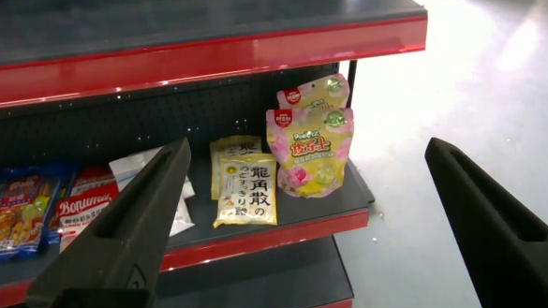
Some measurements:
> i need the depth for point (x=322, y=47)
(A) 13.8 inches (B) 8.3 inches
A
> What's the camera-distance offset of point (x=462, y=25) beyond point (x=13, y=133)?
(A) 28.9 inches (B) 44.7 inches (C) 106.8 inches (D) 69.1 inches
D
> When you look at this picture and think about how far things are from the camera, which would you say is nearer, point (x=137, y=79) or point (x=547, y=215)?
(A) point (x=547, y=215) (B) point (x=137, y=79)
B
> camera to point (x=267, y=174) distance pls
(A) 16.0 inches (B) 28.6 inches
B
